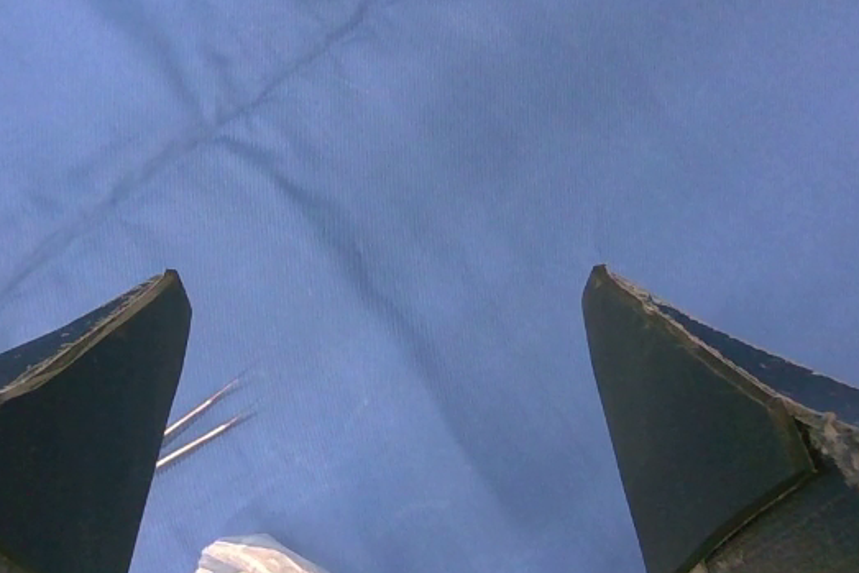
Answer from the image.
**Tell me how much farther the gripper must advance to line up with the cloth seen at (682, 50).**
13.2 cm ahead.

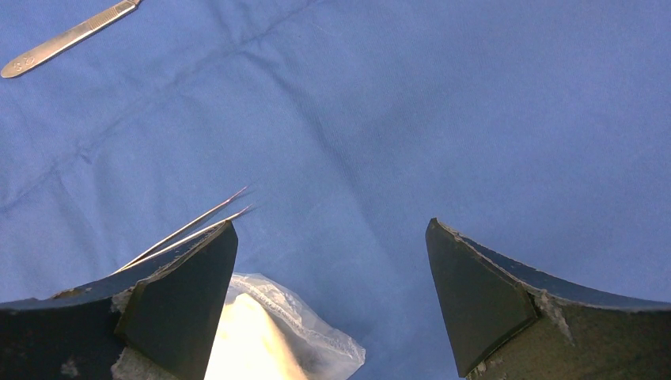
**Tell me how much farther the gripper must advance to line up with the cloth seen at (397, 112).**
10.5 cm ahead.

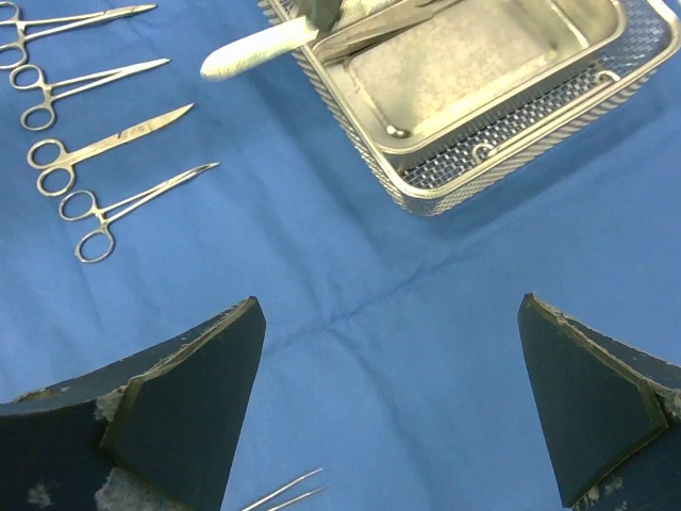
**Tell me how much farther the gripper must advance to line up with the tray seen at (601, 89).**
21.3 cm ahead.

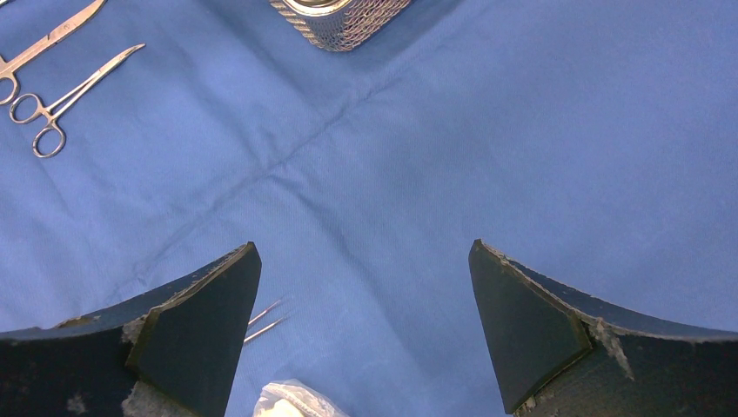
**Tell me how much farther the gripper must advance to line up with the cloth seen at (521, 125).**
14.3 cm ahead.

